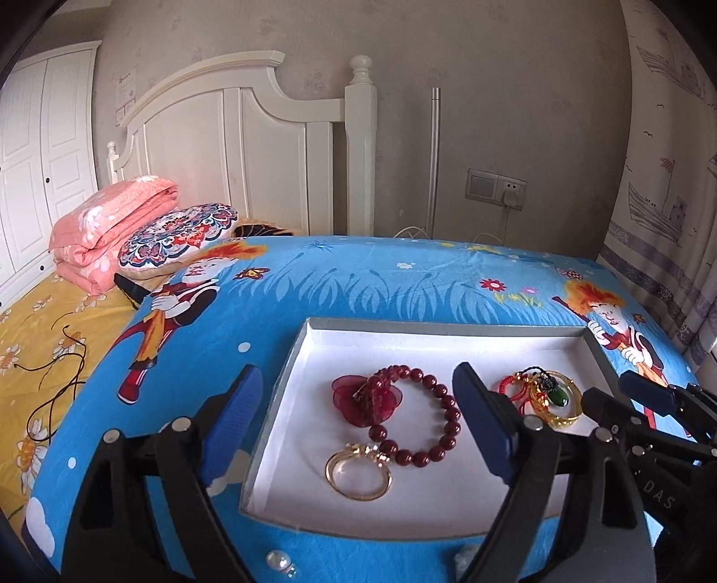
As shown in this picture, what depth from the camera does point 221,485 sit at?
0.136 meters

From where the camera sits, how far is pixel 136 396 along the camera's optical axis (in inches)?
7.28

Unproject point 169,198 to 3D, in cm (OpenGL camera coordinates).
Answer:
(-77.4, 39.7, -89.3)

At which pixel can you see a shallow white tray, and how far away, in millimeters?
(314, 359), 229 millimeters

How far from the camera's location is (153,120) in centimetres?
77.9

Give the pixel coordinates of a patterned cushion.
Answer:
(179,233)

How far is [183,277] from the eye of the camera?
34.7cm

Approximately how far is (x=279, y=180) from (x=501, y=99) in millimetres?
703

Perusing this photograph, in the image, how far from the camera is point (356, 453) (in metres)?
0.146

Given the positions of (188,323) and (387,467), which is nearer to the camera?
(387,467)

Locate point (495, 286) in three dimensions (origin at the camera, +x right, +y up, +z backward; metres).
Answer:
(0.188, 0.011, -0.344)

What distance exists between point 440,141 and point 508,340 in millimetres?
628

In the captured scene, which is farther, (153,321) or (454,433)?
(153,321)

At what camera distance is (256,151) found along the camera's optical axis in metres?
0.762

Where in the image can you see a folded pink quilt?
(108, 224)

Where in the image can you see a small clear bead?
(276,561)

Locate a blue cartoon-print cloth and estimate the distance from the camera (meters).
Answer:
(359, 278), 0.355 meters

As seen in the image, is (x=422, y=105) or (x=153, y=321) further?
(x=422, y=105)

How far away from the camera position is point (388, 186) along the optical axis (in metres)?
0.758

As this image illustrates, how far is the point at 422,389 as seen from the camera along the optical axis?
8.10 inches

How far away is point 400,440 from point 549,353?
18.0cm

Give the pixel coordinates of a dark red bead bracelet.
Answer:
[444, 404]

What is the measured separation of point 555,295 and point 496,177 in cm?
46.8
